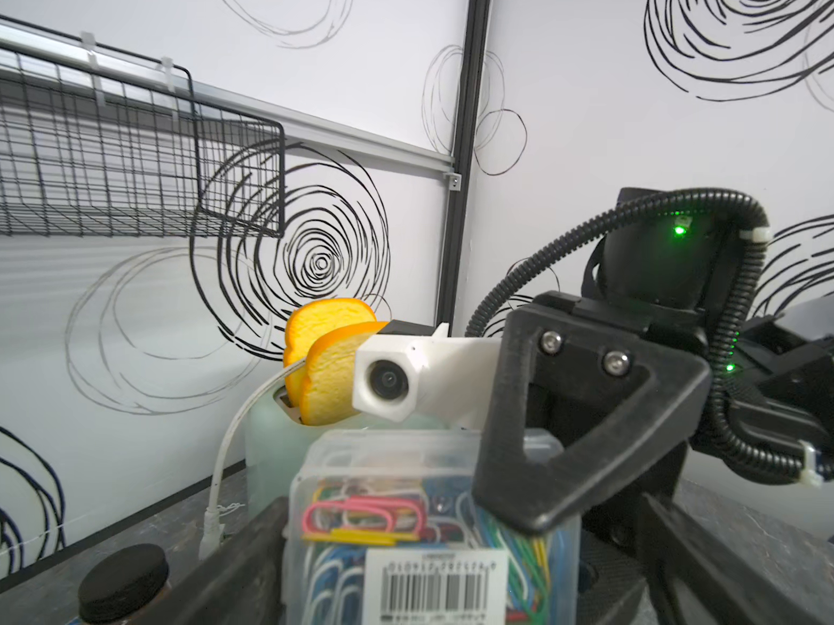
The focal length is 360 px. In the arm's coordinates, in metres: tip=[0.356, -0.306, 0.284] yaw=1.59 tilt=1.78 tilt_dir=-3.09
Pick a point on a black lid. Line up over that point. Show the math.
Black lid: pixel (124, 581)
Spot straight below the gripper: (467, 511)
Gap right in the image ≈ -0.203 m
Gap up in the image ≈ 0.102 m (measured in the arm's xy plane; from this camera angle, the point appears below the landing spot)
Image right, in the arm's axes = (cos(yaw), sin(yaw)) = (cos(1.59), sin(1.59)) = (-0.019, 1.000)
Image up, in the arm's axes = (-sin(yaw), cos(yaw)) = (-1.000, -0.019)
Move = gap right * image right + gap up * image up = -0.203 * (-0.019, 1.000) + 0.102 * (-1.000, -0.019) = (-0.098, -0.205) m
Goal = tip + move = (0.356, -0.306) + (-0.098, -0.205) = (0.258, -0.511) m
Length of the move = sqrt((-0.098)^2 + (-0.205)^2) = 0.227 m
Lined up already (within 0.02 m)? 0.227 >= 0.02, so no
